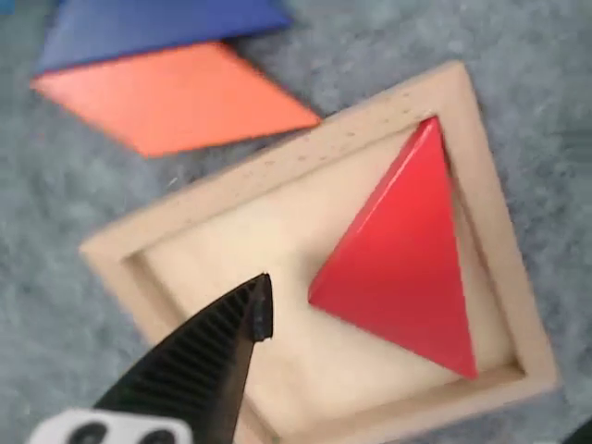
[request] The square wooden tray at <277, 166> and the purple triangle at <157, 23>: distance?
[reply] ~0.047 m.
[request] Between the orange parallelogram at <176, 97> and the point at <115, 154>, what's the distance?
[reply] ~0.031 m.
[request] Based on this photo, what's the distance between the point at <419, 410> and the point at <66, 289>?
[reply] ~0.139 m.
